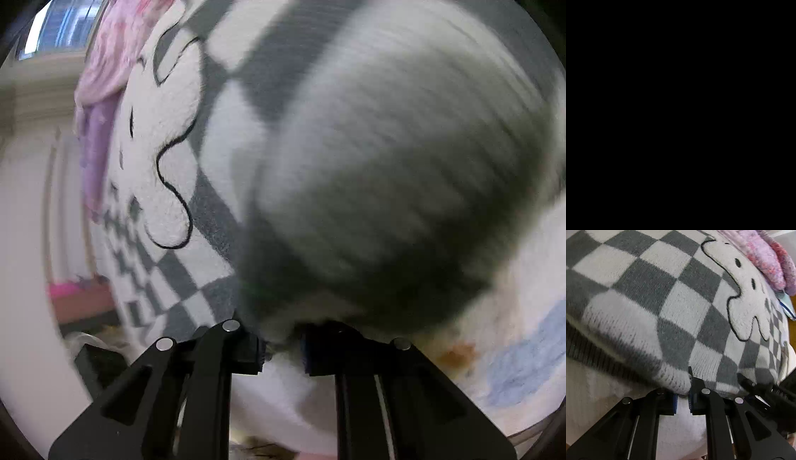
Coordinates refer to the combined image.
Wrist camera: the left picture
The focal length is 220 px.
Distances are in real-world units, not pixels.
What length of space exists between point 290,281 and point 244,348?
34 millimetres

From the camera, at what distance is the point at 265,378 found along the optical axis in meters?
0.12

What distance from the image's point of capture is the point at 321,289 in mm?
85

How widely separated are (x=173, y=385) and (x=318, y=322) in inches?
2.48

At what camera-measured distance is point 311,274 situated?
86 millimetres

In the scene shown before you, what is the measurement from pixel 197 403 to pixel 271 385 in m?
0.11

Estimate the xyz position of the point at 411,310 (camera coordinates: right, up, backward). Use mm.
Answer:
(50, -31, -71)

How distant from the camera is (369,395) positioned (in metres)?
0.04

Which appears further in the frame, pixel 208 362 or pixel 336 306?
pixel 336 306

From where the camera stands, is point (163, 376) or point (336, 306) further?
point (336, 306)

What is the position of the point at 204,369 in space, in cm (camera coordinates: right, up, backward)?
(-2.3, -4.0, -5.1)

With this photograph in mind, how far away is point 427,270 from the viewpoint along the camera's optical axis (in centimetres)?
6.5

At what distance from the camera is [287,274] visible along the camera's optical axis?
9.1 centimetres

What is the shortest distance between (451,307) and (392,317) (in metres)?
0.03

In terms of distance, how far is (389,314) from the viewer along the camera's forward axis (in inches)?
2.97

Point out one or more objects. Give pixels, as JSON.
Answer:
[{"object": "sweater", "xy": [372, 159]}]

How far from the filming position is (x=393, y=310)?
0.07 meters
